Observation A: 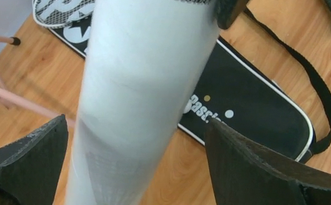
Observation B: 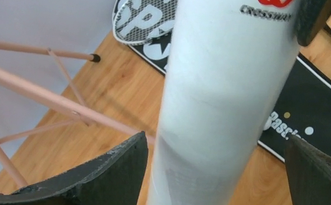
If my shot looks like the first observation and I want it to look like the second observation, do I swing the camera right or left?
left

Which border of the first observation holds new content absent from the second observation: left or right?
right

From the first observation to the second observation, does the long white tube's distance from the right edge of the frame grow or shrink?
shrink

